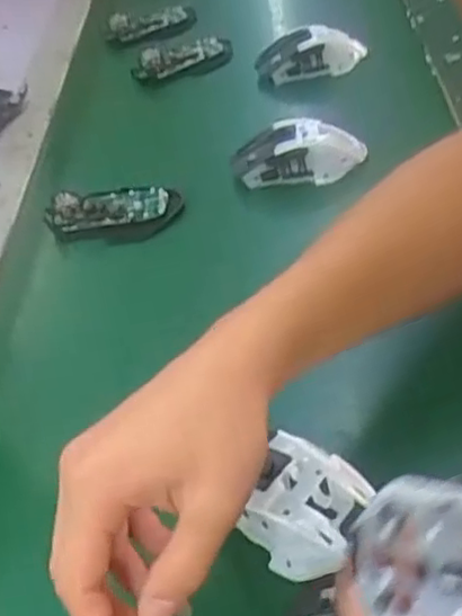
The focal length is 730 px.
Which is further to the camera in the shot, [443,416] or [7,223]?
[7,223]

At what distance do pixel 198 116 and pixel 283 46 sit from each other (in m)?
0.140

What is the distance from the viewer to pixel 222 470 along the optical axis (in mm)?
287

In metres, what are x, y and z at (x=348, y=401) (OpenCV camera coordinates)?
(0.075, 0.059, 0.455)

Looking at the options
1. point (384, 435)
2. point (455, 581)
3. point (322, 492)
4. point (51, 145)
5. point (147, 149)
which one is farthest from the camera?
point (147, 149)

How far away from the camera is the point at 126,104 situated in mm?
825

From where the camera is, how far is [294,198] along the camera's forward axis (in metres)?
0.629

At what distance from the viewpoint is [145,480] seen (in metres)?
0.283

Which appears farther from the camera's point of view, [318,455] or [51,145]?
[51,145]

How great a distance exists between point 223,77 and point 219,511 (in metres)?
0.672

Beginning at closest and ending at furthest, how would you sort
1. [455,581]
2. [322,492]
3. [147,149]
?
[455,581] < [322,492] < [147,149]

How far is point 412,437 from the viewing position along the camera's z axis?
0.468 metres

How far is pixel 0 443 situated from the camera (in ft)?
1.856

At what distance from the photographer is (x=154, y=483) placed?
0.928ft

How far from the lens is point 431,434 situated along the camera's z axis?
47.0 centimetres

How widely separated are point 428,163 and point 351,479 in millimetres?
175

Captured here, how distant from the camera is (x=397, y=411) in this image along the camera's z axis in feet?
1.524

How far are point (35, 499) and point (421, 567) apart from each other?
39.2cm

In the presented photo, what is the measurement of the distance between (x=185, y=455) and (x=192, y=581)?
0.052m

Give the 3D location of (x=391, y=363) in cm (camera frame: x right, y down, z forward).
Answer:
(10.2, 3.5, 45.8)

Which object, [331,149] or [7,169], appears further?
[7,169]

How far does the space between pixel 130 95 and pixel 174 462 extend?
0.625 m

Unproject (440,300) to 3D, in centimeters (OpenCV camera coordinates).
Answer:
(11.6, -0.4, 39.9)
